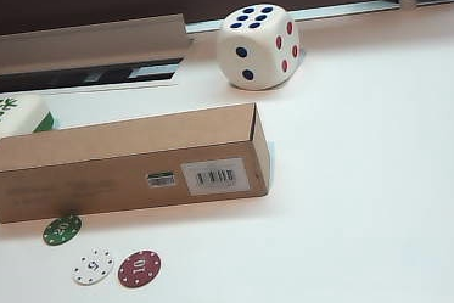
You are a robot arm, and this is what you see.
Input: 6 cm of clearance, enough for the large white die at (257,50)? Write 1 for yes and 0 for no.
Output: 0
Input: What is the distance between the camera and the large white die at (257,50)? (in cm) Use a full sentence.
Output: The camera is separated from the large white die at (257,50) by 65.2 cm.
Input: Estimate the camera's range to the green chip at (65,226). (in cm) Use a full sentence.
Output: In this image, the depth of the green chip at (65,226) is roughly 56.1 cm.
